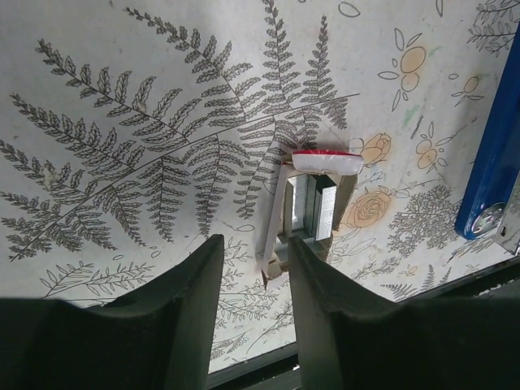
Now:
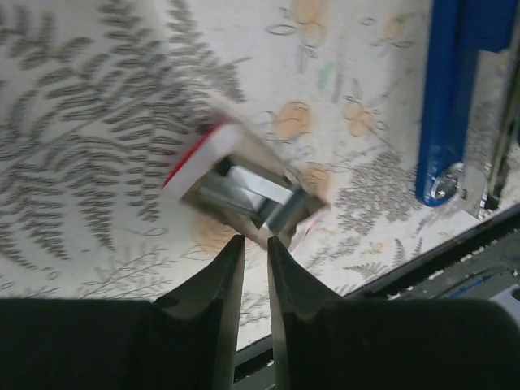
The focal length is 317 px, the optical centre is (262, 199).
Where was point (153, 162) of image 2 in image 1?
[262, 168]
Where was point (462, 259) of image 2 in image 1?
[480, 293]
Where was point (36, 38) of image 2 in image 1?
[212, 60]
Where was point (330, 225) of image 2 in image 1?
[380, 243]
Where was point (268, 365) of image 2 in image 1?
[294, 369]
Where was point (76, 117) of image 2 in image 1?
[221, 123]
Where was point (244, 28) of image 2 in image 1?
[361, 71]
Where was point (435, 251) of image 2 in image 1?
[456, 282]
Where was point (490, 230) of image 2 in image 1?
[507, 269]
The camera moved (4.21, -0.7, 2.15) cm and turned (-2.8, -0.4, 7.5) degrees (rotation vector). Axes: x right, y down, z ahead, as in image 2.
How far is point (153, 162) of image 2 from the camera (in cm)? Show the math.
In image 1: (262, 168)
Lens distortion: small
With the camera's turn undone = (262, 168) rotated by (2.8, 0.4, -7.5) degrees = (259, 152)
Disparity in x = 259 − 153 = 106 px
Pixels from centre = 259 − 262 = -3 px
Depth = (focal length × move right − pixels from centre × move ahead) ÷ disparity = (317 × 4.21 − (-3) × 2.15) ÷ 106 = (1334.57 − (-6.45)) ÷ 106 = 1341.02 ÷ 106 = 12.7 cm
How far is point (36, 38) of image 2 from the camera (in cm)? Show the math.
In image 1: (212, 60)
Lens distortion: small
With the camera's turn undone = (212, 60) rotated by (2.8, 0.4, -7.5) degrees = (194, 49)
Disparity in x = 194 − 36 = 158 px
Pixels from centre = 194 − 262 = -68 px
Depth = (focal length × move right − pixels from centre × move ahead) ÷ disparity = (317 × 4.21 − (-68) × 2.15) ÷ 158 = (1334.57 − (-146.2)) ÷ 158 = 1480.77 ÷ 158 = 9.4 cm
